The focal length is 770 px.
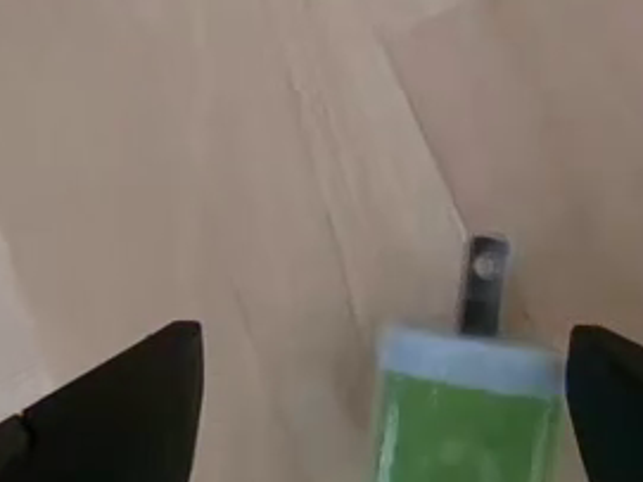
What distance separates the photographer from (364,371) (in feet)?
0.496

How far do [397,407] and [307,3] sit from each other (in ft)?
0.279

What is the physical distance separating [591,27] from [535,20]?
0.035ft

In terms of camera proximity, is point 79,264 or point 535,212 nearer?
point 535,212

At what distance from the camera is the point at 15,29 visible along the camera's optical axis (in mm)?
182

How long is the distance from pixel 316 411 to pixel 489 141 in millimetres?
63

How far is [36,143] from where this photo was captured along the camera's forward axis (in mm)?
177

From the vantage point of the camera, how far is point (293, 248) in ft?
0.516

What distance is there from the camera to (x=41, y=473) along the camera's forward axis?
6.4 cm

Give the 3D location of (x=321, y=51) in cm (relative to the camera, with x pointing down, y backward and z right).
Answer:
(-4.0, -15.9, 0.0)

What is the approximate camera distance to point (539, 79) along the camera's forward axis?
0.478 feet

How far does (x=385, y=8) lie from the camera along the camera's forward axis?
15.6 cm

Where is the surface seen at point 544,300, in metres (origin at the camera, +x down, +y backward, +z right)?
(0.011, -0.143, 0.041)

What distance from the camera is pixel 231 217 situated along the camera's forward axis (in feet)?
0.531

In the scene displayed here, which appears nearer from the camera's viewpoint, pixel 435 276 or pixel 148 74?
pixel 435 276

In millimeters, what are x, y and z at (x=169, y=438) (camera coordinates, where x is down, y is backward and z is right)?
(23, -90, -18)

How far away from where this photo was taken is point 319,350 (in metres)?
0.154

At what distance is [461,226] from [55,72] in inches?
3.97

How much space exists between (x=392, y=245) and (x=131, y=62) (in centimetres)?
7.3

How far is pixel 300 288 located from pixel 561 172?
0.182 feet
